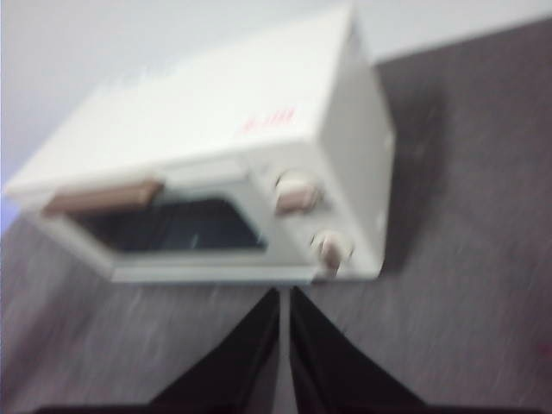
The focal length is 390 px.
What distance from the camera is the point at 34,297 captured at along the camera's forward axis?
621mm

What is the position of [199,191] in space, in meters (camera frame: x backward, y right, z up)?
(-0.321, -0.069, 0.012)

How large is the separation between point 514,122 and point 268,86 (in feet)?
1.018

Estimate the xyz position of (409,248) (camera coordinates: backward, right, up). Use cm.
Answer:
(-39.7, 12.9, -4.4)

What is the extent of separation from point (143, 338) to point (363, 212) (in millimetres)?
313

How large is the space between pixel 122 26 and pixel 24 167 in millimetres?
411

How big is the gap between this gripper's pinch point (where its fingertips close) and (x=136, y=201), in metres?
0.219

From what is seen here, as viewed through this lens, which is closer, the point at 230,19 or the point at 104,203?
the point at 104,203

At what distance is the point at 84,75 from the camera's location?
31.58 inches

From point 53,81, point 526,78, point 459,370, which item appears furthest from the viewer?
point 53,81

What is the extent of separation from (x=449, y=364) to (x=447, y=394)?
23 mm

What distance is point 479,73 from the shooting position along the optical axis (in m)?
0.533

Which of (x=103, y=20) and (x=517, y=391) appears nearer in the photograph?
(x=517, y=391)

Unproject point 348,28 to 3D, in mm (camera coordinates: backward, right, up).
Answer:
(-342, 58, 156)

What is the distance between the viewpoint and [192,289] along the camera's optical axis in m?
0.485

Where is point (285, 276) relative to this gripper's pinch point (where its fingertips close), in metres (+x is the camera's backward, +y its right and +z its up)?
(-0.277, 0.001, -0.043)

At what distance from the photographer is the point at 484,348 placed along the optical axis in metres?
0.309

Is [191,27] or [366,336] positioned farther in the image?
[191,27]

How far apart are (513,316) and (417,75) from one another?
39.9cm

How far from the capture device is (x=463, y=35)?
61.3 centimetres

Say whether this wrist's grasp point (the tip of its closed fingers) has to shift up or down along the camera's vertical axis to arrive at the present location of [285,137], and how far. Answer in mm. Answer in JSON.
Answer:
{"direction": "up", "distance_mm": 74}

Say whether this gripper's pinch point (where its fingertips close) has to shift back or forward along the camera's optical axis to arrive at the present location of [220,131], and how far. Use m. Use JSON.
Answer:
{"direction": "forward", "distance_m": 0.172}

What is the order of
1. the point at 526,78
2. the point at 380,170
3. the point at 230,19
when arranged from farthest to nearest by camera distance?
the point at 230,19
the point at 526,78
the point at 380,170

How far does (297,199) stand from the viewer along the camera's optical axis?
0.279 meters

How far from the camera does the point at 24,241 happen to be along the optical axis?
76.8 cm

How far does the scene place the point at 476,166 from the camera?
0.431 metres

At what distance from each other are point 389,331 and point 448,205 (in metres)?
0.152
